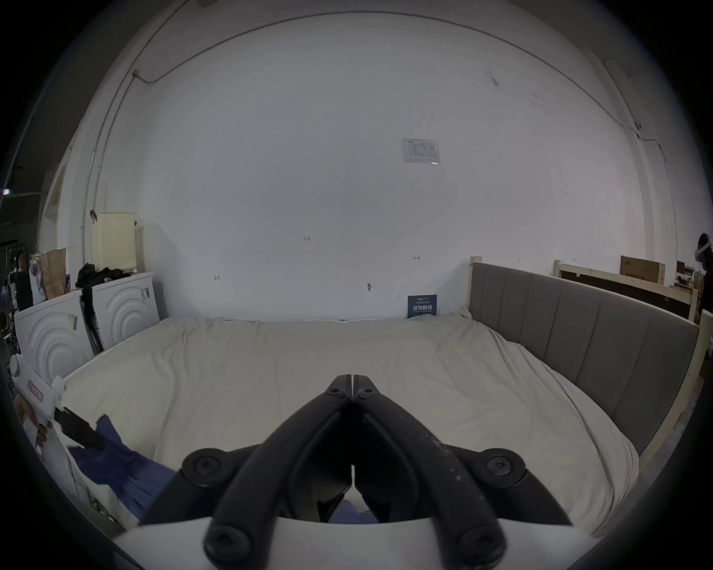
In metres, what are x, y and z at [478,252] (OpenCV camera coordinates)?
(0.726, -0.200, 1.120)

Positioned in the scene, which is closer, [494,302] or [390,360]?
[390,360]

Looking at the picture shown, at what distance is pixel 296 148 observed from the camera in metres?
1.029

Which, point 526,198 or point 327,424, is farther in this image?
point 526,198

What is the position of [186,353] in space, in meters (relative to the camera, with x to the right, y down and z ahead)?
(-0.717, 0.286, 0.668)

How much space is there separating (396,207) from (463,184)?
45.0 centimetres

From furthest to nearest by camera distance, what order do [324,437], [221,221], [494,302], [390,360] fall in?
1. [221,221]
2. [494,302]
3. [390,360]
4. [324,437]

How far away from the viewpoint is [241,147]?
1.019m

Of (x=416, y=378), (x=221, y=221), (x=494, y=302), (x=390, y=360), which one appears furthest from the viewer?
(x=221, y=221)

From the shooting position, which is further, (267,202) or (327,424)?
(267,202)

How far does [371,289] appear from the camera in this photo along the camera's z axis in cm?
117.1

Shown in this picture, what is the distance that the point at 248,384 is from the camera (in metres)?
0.545

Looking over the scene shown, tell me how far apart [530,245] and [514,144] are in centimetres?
71.8

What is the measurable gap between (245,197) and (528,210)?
183.2 centimetres

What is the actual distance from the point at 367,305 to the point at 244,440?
3.046 feet

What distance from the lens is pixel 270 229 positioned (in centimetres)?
112.0

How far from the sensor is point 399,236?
1.118m

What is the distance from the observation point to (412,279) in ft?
3.800

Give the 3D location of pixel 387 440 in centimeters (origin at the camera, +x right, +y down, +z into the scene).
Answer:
(1.0, 5.1, 5.7)

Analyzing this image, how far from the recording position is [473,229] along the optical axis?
1098mm

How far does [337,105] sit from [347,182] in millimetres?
537

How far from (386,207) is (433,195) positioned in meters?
0.287

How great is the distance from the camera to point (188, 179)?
3.448 feet
